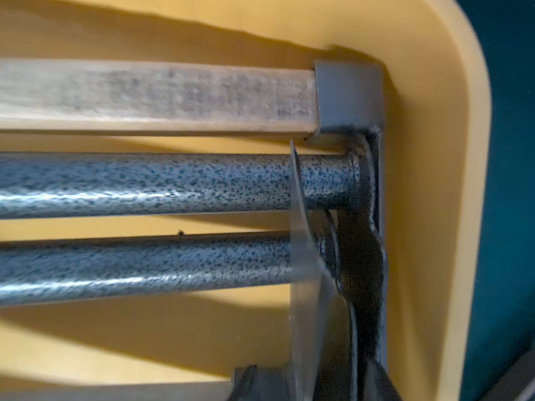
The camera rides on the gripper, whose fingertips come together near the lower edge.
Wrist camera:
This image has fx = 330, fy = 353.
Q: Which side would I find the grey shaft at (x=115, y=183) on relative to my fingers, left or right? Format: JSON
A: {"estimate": "left"}
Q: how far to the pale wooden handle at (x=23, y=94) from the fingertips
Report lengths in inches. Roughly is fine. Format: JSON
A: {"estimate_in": 5}
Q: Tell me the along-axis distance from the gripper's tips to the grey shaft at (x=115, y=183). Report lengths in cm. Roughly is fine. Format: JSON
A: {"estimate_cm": 5}
